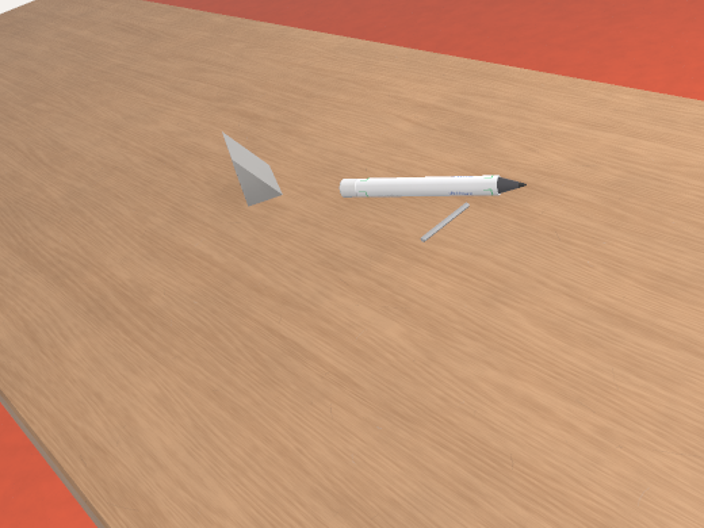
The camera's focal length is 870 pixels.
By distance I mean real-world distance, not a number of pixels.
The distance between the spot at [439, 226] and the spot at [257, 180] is 6.6 inches.
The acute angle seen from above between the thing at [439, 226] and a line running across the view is 44 deg.
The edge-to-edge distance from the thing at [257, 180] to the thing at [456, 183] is 2.3 inches.
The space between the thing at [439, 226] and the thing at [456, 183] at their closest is 0.4 inches.
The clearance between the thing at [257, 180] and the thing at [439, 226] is 6.1 inches.
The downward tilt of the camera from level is 33 deg.
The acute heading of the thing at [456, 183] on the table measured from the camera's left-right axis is 21 deg.
